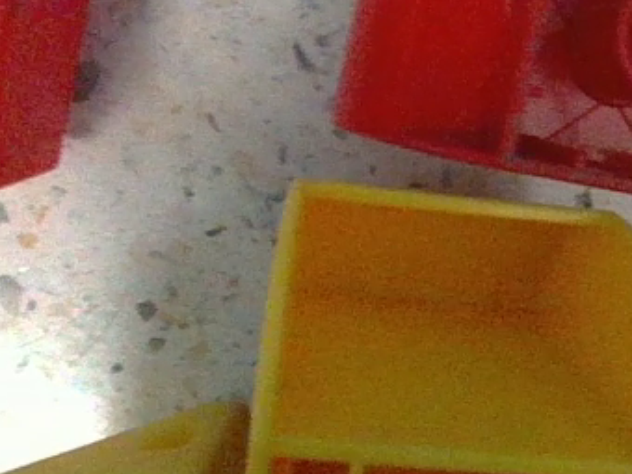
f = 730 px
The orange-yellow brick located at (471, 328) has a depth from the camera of 8.0cm.
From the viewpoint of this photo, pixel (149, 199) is 9.3cm away.
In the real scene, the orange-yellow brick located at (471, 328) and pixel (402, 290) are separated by 0.9cm, point to point.
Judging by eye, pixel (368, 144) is 9.0cm from the camera.
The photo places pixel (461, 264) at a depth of 8.0cm.
